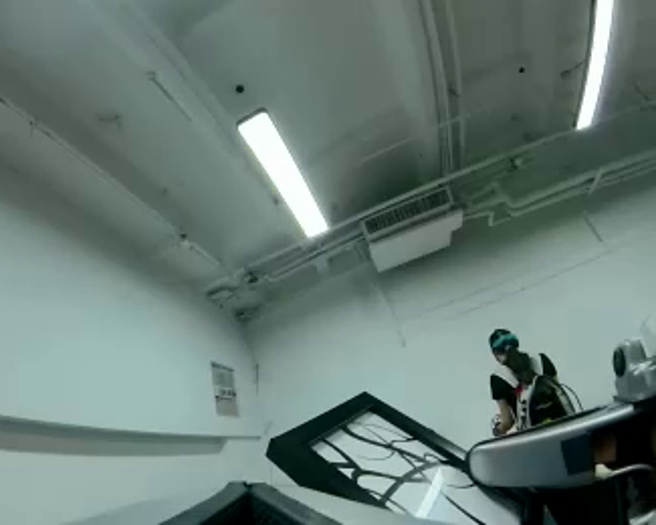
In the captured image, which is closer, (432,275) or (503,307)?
(503,307)

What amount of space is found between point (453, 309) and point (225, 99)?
9.078 feet

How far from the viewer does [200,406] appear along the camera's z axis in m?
2.187

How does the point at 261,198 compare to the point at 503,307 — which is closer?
the point at 261,198

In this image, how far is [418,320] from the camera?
3.180m

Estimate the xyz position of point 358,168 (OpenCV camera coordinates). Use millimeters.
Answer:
(300, -888, 3002)

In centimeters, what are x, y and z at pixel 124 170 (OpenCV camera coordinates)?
(-141.3, -74.2, 190.2)

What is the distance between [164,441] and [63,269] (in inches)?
58.04

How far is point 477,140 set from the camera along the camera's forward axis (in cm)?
318.9

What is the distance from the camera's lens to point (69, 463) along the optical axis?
3.362ft

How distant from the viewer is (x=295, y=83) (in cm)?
219.6

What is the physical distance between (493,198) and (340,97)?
1788 millimetres

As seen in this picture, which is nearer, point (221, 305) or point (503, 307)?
point (503, 307)

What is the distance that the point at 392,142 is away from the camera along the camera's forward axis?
290.4cm

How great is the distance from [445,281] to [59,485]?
3677mm

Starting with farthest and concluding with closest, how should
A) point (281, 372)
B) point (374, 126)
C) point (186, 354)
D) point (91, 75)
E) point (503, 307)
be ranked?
point (281, 372) > point (503, 307) > point (374, 126) > point (186, 354) > point (91, 75)

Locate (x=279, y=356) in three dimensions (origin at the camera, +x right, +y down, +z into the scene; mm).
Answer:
(-533, 1076, 3376)

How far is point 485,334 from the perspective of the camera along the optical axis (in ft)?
9.597

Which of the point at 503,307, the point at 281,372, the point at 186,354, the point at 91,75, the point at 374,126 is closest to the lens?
the point at 91,75

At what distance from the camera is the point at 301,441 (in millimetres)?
163

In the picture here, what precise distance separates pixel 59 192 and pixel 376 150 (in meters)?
2.659

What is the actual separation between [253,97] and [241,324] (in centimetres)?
257.2

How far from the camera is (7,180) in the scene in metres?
1.294
